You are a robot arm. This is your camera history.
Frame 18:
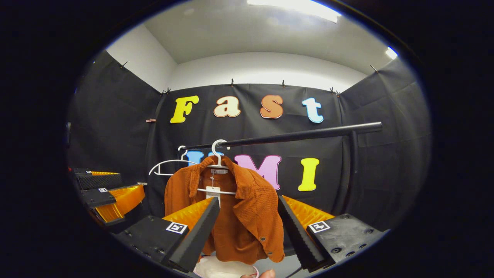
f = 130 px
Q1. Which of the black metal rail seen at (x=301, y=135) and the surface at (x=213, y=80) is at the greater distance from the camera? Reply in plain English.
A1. The surface at (x=213, y=80) is more distant.

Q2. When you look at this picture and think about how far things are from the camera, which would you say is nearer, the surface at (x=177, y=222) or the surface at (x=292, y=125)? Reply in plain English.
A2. the surface at (x=177, y=222)

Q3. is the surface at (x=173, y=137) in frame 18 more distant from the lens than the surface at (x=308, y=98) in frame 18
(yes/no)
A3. No.

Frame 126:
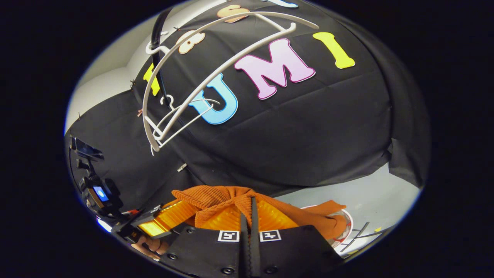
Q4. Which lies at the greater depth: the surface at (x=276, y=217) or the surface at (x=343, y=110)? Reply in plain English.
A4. Probably the surface at (x=343, y=110).

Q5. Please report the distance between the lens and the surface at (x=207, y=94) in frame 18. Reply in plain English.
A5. The camera is 43.9 in from the surface at (x=207, y=94) in frame 18.

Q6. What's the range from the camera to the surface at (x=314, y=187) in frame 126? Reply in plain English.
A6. It's roughly 37.5 in from the lens.

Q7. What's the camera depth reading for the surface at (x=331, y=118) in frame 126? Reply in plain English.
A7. 22.0 in.

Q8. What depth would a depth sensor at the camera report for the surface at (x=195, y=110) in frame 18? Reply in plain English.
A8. 41.4 in, roughly.

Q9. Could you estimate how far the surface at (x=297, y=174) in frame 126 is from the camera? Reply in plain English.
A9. 32.5 in, roughly.

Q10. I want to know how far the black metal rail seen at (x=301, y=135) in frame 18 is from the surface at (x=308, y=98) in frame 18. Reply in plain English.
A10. About 46.0 in, straight-line.

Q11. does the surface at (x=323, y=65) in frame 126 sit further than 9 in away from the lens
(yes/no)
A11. Yes.

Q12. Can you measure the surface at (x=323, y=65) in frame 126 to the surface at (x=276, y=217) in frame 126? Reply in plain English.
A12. Looks like 28.2 in.

